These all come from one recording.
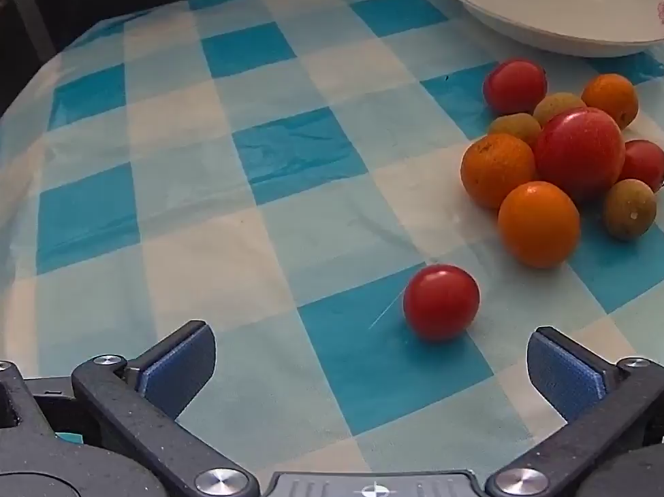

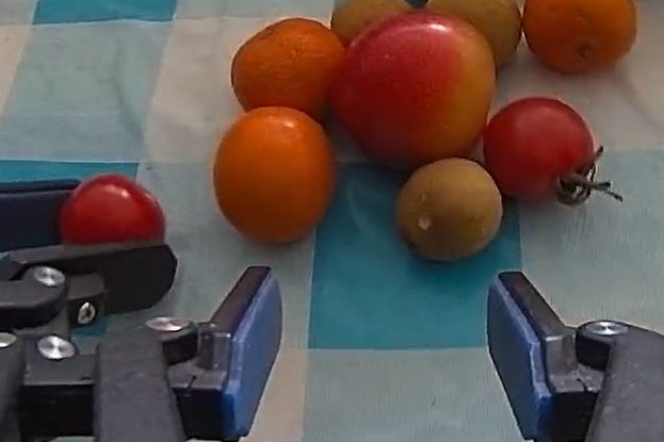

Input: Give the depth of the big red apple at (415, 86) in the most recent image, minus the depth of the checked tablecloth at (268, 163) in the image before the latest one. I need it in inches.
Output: -1.8 inches.
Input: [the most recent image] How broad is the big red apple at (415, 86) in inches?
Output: 1.5 inches.
